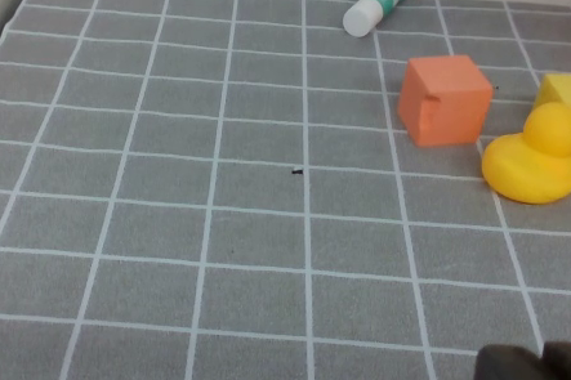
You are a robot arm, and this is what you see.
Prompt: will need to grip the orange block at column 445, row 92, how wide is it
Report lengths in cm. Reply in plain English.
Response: Edge to edge, the orange block at column 445, row 92 spans 5.1 centimeters.

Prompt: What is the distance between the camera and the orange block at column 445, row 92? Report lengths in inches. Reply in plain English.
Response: In this image, the depth of the orange block at column 445, row 92 is roughly 16.6 inches.

